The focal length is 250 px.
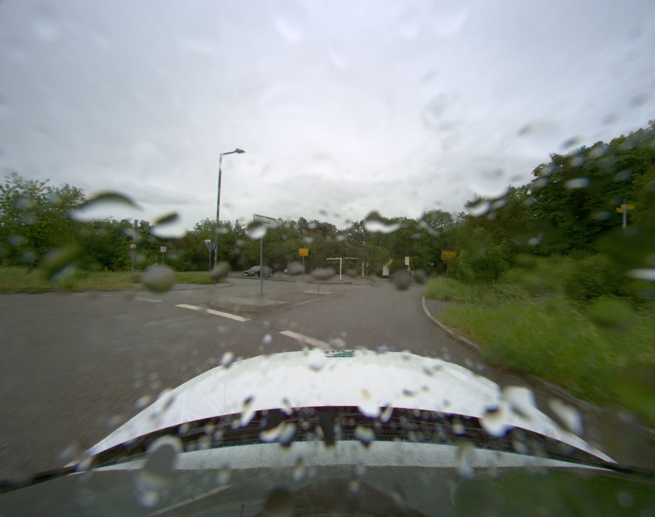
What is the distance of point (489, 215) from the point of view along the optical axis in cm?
1545

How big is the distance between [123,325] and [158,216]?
89.6 feet

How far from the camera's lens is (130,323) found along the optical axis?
537 cm

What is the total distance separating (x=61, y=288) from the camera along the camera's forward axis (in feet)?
32.8

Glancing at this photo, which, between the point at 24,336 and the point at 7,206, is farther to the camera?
the point at 7,206

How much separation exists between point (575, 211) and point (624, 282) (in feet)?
95.5

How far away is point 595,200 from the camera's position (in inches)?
967

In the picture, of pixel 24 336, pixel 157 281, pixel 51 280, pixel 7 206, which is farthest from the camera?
pixel 7 206

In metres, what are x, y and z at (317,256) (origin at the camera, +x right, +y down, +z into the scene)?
(-2.51, -0.03, 41.31)

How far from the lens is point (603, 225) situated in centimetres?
2751

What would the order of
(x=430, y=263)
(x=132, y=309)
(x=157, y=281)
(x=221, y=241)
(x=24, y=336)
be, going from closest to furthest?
(x=24, y=336) < (x=132, y=309) < (x=157, y=281) < (x=221, y=241) < (x=430, y=263)

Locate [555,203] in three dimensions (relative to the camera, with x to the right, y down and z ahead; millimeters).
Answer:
(24861, -5920, 27312)

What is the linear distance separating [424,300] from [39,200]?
28.4 metres

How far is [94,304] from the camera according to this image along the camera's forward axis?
23.9ft

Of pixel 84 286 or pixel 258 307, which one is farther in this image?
pixel 84 286

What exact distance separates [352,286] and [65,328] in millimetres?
14845

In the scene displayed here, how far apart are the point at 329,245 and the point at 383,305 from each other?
3289 cm

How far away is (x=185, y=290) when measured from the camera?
10.9 m

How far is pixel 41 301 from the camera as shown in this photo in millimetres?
7697

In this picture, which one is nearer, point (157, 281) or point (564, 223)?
point (157, 281)

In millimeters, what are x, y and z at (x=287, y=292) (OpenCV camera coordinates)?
(-2156, 1687, 11924)

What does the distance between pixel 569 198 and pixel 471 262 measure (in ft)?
79.6

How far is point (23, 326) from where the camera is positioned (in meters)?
5.06
